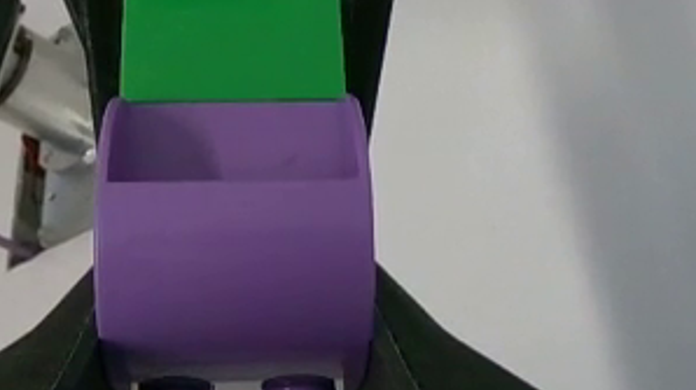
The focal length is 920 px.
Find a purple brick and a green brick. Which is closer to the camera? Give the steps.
Purple brick: at (234, 241), depth ≈ 10.5 cm
Green brick: at (232, 43), depth ≈ 13.2 cm
Comparison: 10.5 < 13.2
Answer: purple brick
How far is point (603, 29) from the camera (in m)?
0.42
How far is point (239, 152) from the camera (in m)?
0.12
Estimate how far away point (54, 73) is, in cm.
62.7
